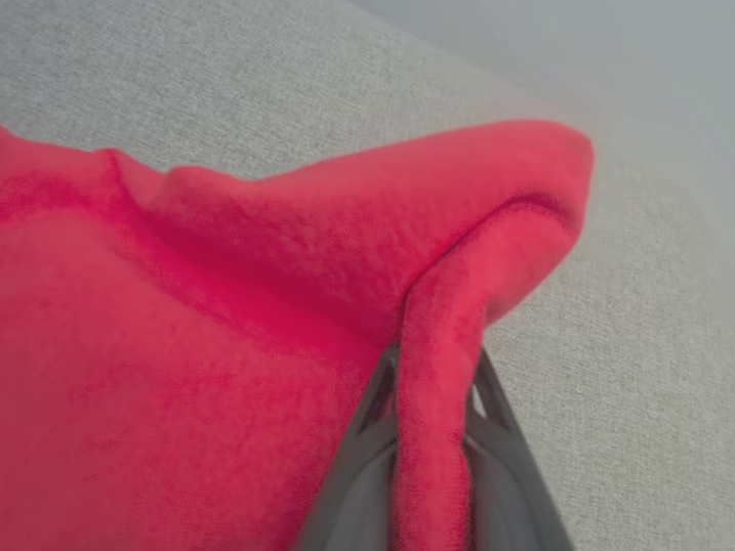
est. distance the surface at (732, 11) to the surface at (697, 102): 3.6 inches.
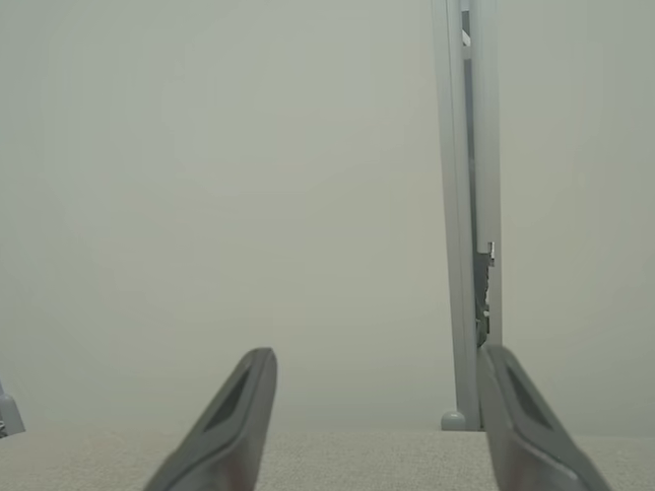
est. distance the surface at (250, 21) to the surface at (253, 213): 10.1 inches.
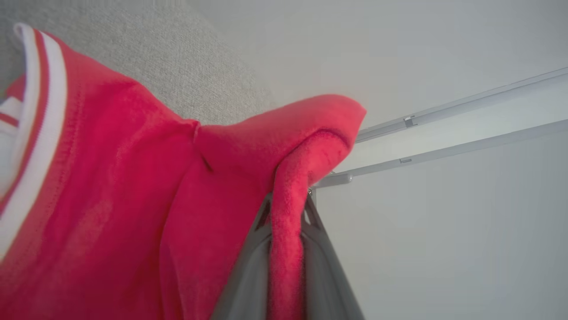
est. distance the surface at (451, 17) to the surface at (382, 139): 16.4 inches.
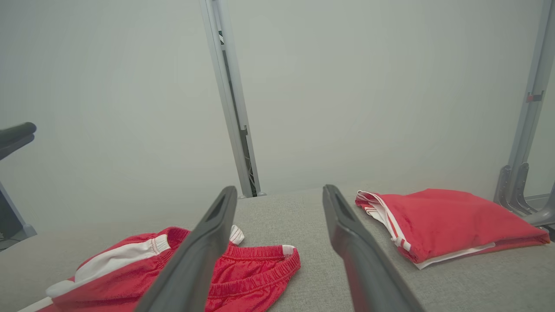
est. distance the folded garment at (438, 223) to the surface at (304, 141): 20.1 inches.
